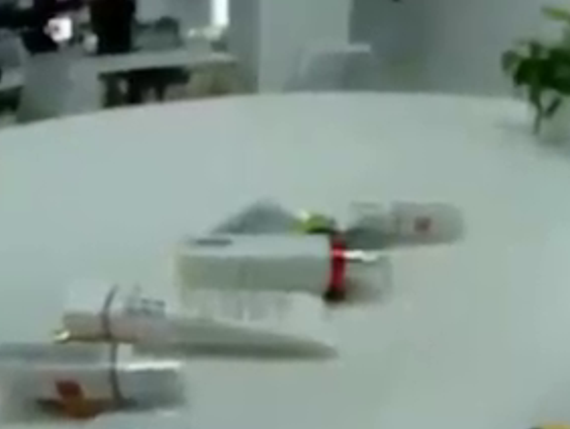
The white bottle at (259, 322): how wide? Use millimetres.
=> 39 mm.
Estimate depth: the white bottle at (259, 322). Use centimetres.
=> 28.7 cm.
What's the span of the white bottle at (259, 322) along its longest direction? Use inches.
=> 7.3 in.
